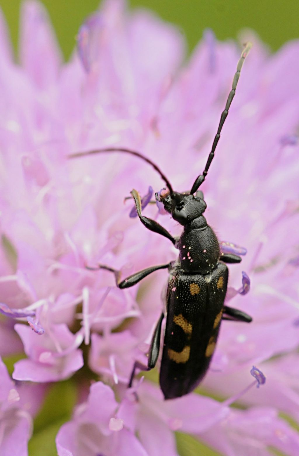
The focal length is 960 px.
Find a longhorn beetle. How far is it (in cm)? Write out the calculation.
Position in the image: (186, 278)
Edge pixels: (183, 393), (249, 43)
Apparent size = √((249 - 183)² + (393 - 43)²) = 356 px
Actual size ≈ 1.5 cm
Distance = focal length × actual size / apparent size = 960 × 1.5 / 356 = 4.0 cm
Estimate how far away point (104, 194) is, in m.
0.045
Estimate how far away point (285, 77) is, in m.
0.051
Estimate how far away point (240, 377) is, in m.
0.044
